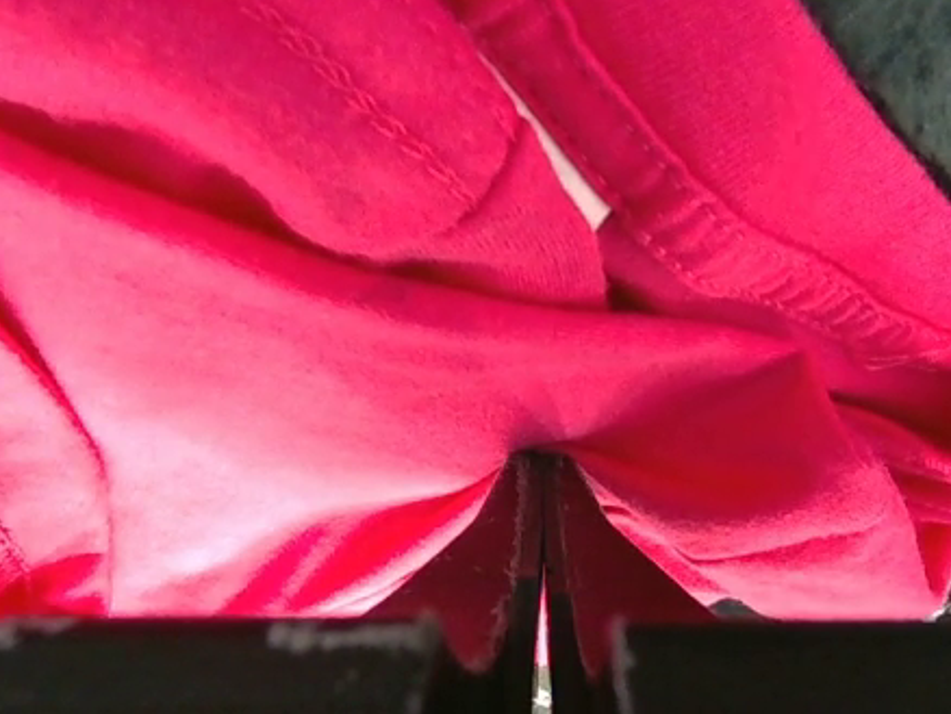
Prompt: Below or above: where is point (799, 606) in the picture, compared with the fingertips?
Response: Below

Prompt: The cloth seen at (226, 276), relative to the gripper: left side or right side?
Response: Left

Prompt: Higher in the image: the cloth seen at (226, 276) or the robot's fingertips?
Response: The cloth seen at (226, 276)

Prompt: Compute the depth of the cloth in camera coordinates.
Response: Roughly 9.5 cm

